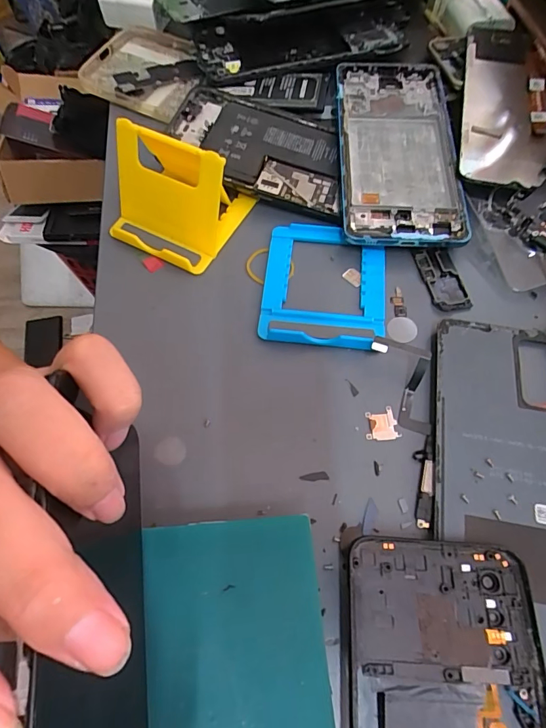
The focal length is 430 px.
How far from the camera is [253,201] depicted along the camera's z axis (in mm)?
281

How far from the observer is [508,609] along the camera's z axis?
17.4 cm

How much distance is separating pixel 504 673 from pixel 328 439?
114 mm

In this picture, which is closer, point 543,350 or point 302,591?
point 302,591

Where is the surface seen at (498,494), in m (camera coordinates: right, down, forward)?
(0.104, 0.060, 0.197)

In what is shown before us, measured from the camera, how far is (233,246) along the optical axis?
0.27 m

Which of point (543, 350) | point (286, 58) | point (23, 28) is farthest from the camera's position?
point (23, 28)

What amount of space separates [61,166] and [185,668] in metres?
0.72

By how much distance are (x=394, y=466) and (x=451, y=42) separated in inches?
12.83

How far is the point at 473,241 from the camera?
264 millimetres

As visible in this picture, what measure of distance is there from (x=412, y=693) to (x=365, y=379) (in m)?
0.14

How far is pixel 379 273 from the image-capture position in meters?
0.26

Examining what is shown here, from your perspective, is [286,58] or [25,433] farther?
[286,58]

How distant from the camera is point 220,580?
0.17 meters

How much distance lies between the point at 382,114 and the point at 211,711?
0.35 metres

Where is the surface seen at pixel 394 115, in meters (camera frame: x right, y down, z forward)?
(0.085, -0.173, 0.297)

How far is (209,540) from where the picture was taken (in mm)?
180

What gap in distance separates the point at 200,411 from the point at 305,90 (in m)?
0.24

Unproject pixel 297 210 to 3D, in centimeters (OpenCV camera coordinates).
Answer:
(1.6, -9.8, 27.2)

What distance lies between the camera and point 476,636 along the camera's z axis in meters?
0.17

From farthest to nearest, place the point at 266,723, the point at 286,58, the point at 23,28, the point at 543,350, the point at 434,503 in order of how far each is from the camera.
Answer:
the point at 23,28 → the point at 286,58 → the point at 543,350 → the point at 434,503 → the point at 266,723

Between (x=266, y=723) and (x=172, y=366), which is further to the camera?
(x=172, y=366)

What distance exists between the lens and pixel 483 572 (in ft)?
0.59
